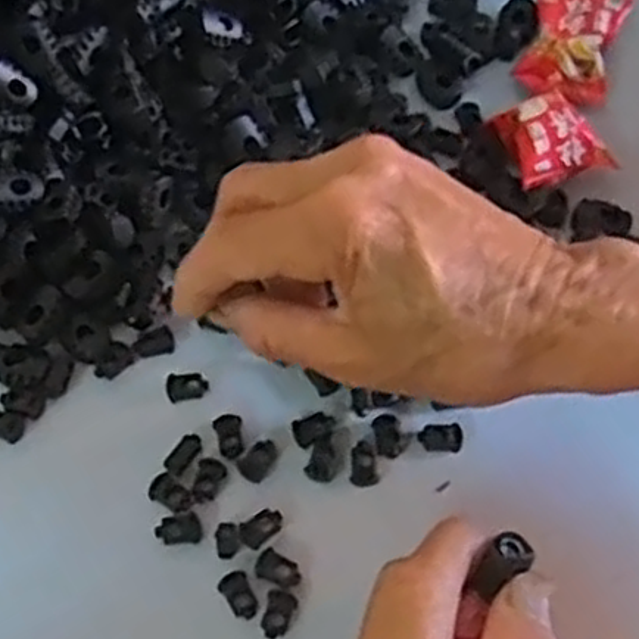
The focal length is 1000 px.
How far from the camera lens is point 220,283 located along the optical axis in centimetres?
31.9

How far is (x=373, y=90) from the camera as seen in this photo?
42.0cm

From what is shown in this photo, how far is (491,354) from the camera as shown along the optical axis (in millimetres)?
290

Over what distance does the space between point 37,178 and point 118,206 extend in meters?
0.033

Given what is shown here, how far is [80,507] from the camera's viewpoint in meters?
0.347

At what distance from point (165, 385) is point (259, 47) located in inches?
6.04

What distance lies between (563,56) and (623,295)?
17.4cm

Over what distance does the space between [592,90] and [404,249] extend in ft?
0.603

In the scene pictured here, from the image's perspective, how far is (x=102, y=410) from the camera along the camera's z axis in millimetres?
361

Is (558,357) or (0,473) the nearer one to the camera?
(558,357)

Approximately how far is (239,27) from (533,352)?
0.697 ft

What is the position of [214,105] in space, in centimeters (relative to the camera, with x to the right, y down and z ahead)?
(-4.3, -8.8, 41.1)

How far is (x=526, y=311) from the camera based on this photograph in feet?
0.942

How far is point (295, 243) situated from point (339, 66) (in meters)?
0.162

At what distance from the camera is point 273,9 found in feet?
1.400

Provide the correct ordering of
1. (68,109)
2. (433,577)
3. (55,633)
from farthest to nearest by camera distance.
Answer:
(68,109)
(55,633)
(433,577)

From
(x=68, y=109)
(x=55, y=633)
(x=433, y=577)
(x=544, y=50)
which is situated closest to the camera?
(x=433, y=577)

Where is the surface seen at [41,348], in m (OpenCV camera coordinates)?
(-0.102, 0.011, 0.365)

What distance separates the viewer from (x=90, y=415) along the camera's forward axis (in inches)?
14.18

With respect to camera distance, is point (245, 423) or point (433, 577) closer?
point (433, 577)

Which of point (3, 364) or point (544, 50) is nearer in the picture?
point (3, 364)

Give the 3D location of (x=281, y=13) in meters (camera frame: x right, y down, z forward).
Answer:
(-0.016, -0.132, 0.429)

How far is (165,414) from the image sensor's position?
0.361 meters
